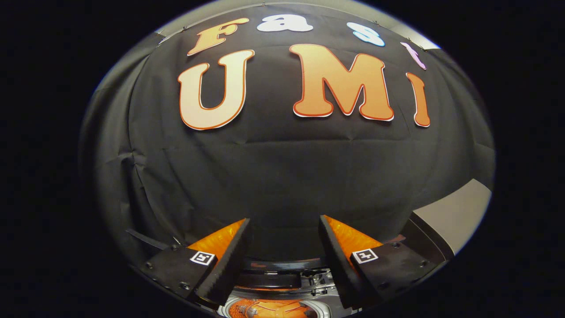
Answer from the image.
Is the spot at column 197, row 153 in front of the spot at column 175, row 213, as seen from the camera? (yes/no)
Answer:
Yes
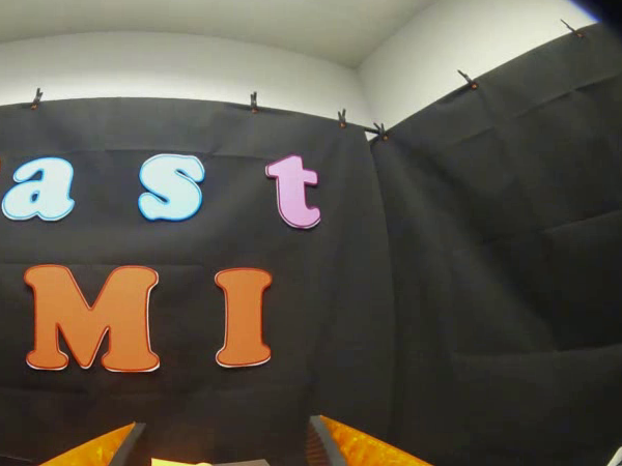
Is the spot at column 408, row 286 in front of the spot at column 260, row 75, as seen from the camera? (yes/no)
Answer:
Yes
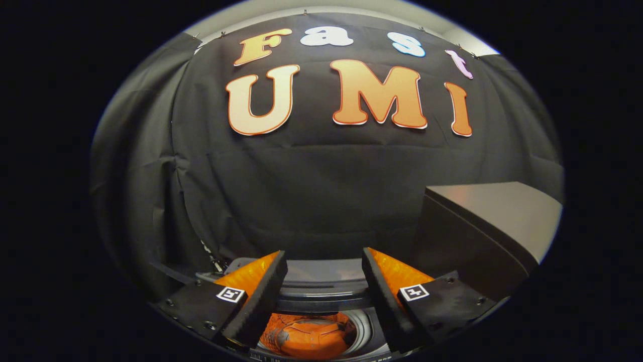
Is the spot at column 241, row 294 in front of the spot at column 281, row 142, as seen from the camera? (yes/no)
Answer:
Yes
